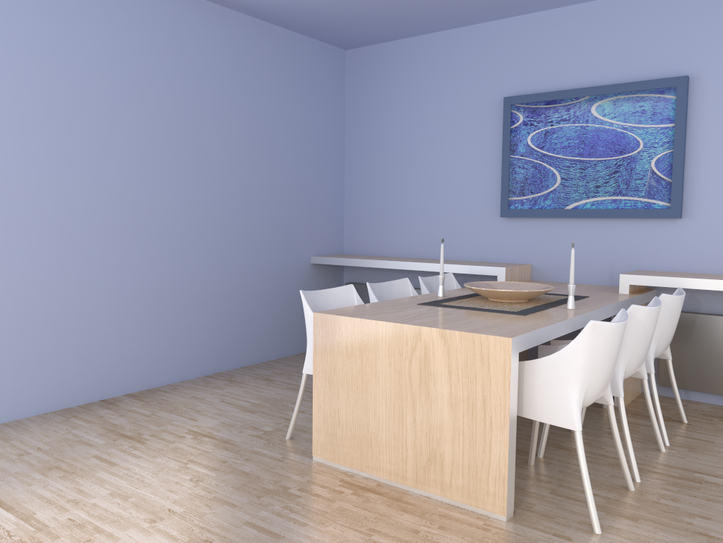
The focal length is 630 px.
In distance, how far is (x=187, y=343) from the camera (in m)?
4.48

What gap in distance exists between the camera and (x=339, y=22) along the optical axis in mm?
4895

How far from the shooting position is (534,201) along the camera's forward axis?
15.2 ft

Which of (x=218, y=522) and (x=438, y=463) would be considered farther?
(x=438, y=463)

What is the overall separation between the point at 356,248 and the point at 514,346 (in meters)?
3.46

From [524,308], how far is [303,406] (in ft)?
5.03

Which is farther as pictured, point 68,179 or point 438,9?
point 438,9

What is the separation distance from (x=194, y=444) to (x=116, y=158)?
6.24 feet

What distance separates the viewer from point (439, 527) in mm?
2373

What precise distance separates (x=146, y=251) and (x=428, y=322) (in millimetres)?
2285

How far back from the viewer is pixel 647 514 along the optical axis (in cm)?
250

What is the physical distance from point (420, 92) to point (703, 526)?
3.86m

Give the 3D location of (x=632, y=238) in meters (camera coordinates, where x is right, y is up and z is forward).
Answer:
(1.86, 0.22, 4.29)

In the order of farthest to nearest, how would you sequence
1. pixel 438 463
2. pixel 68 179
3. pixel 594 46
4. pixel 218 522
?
pixel 594 46 → pixel 68 179 → pixel 438 463 → pixel 218 522

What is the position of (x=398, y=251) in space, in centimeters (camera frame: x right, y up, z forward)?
(32, 18, 547)

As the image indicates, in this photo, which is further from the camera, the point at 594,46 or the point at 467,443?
the point at 594,46

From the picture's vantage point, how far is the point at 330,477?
282 cm

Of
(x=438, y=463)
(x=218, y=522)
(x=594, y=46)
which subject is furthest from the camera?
(x=594, y=46)

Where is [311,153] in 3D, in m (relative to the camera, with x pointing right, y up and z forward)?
(-0.43, 1.02, 5.41)

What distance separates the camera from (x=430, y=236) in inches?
207

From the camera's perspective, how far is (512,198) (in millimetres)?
4727

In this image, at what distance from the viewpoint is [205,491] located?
8.74ft

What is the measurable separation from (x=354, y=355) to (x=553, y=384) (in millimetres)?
876
